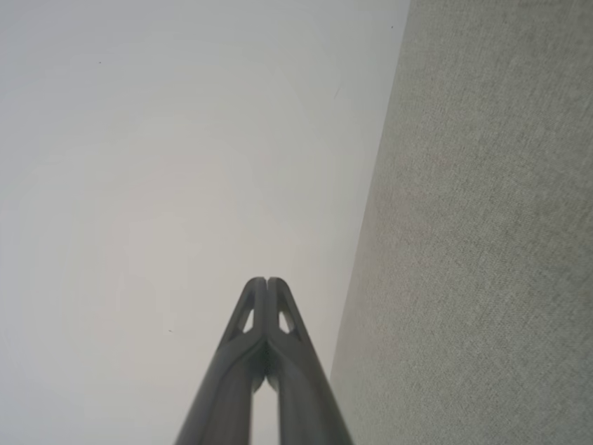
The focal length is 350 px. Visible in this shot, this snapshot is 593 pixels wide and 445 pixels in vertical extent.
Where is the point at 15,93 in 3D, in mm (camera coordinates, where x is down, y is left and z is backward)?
(-182, 392, -445)

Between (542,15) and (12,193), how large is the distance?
2.117ft

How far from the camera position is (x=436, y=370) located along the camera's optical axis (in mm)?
236

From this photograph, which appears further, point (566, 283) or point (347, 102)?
point (347, 102)

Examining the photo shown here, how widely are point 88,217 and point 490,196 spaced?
564mm

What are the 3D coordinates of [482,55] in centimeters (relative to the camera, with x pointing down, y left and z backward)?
(-9.2, -10.2, -20.1)

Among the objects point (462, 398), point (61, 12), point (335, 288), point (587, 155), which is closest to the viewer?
point (587, 155)

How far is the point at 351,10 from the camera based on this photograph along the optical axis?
0.482m

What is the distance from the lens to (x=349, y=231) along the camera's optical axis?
0.651m

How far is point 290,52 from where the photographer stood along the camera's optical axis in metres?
0.504

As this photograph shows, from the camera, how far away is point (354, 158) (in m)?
0.585

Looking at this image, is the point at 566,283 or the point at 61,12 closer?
the point at 566,283

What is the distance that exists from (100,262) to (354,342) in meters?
0.441

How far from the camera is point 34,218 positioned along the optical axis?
1.703 feet

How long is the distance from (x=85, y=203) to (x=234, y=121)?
274mm

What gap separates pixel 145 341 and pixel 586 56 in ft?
2.357

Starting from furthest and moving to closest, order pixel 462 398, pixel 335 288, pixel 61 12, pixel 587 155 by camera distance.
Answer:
pixel 335 288 → pixel 61 12 → pixel 462 398 → pixel 587 155

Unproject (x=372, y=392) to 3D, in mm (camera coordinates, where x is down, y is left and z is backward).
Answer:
(172, -77, -356)

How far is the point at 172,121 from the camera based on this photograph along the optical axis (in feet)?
1.738

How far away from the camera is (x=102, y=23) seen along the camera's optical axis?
440mm

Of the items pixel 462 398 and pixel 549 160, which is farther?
pixel 462 398

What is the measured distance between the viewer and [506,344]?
0.579 feet

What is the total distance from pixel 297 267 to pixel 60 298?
0.440 meters
